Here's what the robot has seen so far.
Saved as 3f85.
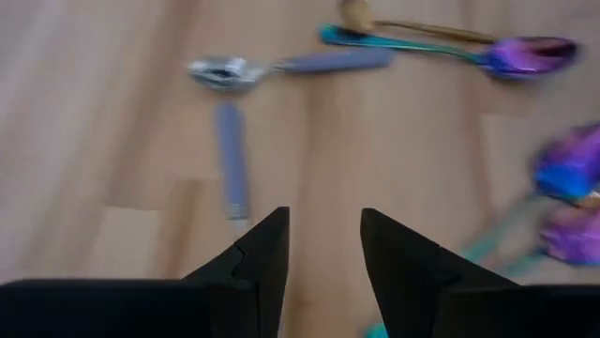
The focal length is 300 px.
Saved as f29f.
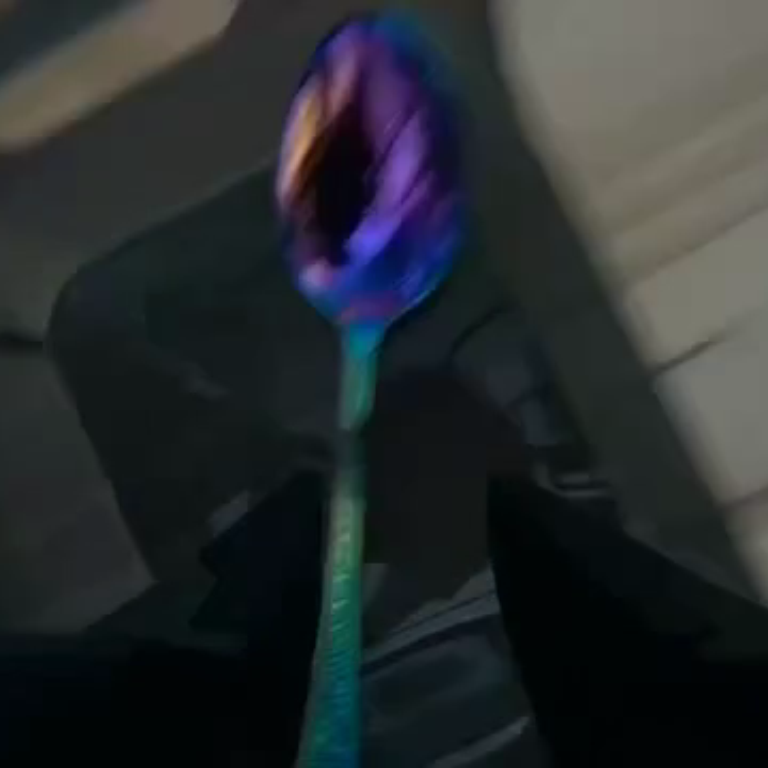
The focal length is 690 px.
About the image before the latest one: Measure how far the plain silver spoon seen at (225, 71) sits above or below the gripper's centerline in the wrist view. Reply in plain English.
A correction of 4.8 centimeters up.
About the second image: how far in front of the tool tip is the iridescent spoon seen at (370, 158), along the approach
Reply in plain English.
5.6 centimeters in the pointing direction.
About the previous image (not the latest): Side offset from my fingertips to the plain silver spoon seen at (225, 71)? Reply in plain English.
About 6.9 centimeters to the left, I think.
